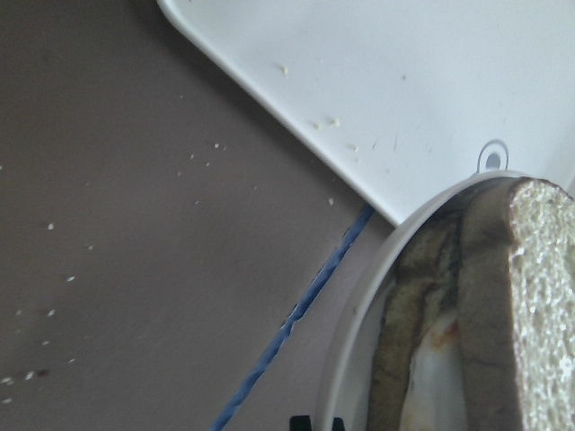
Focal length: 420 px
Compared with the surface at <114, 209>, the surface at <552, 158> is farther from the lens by 152 mm.
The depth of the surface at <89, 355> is 222 mm.
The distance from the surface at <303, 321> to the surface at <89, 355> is 130 mm.
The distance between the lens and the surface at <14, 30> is 182 mm.
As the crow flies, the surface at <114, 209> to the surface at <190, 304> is 70 mm.
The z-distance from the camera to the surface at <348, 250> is 286 mm.
